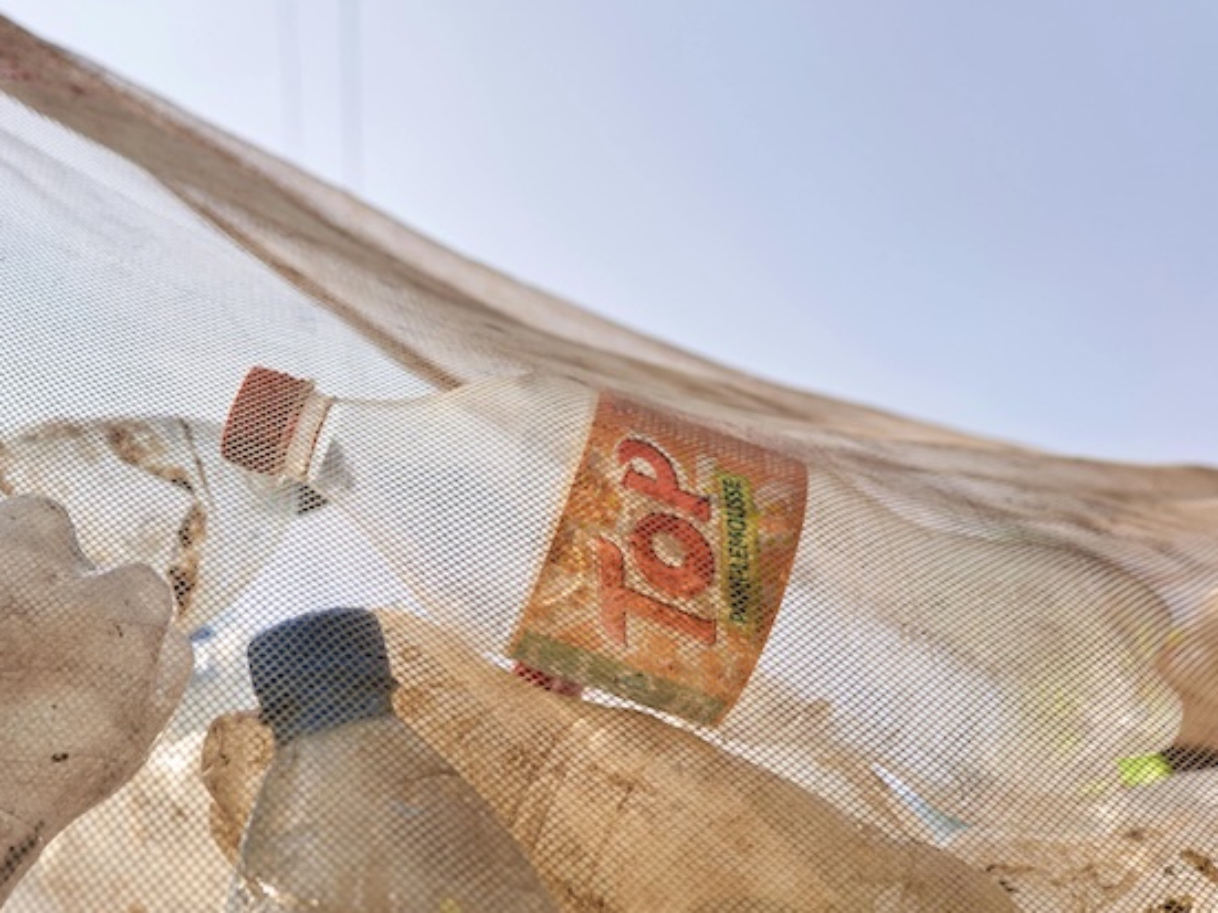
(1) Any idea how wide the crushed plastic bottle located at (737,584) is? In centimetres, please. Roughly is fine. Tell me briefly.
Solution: Around 7cm, I'd say.
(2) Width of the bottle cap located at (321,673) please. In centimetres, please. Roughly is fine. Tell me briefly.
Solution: I'd estimate 3cm.
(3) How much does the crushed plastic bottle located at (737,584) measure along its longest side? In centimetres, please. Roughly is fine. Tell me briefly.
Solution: 25cm end to end.
